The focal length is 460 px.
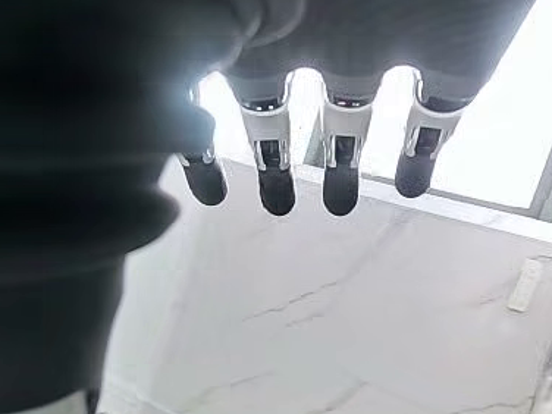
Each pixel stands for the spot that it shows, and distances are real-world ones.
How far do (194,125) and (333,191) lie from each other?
0.398ft

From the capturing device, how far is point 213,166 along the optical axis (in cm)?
17.0

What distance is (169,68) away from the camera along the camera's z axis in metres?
0.056

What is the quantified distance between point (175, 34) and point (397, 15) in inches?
1.18

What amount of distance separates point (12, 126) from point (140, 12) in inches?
0.66

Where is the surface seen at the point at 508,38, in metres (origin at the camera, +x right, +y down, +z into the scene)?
(0.043, -0.031, 0.089)

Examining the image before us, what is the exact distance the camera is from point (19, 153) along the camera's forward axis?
48 mm

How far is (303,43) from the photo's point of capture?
0.070 meters

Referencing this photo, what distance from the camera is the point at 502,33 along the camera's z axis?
7.6 cm

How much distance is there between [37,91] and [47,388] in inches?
1.33

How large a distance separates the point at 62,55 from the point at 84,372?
0.038 meters

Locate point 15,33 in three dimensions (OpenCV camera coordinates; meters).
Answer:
(-0.023, -0.015, 0.046)

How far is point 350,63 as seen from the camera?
7.4cm

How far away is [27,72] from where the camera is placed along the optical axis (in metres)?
0.047

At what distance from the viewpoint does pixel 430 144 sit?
0.517ft

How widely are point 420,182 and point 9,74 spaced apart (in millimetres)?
154

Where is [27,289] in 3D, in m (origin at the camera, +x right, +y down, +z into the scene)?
(-0.027, 0.009, 0.052)

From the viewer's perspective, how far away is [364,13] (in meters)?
0.065
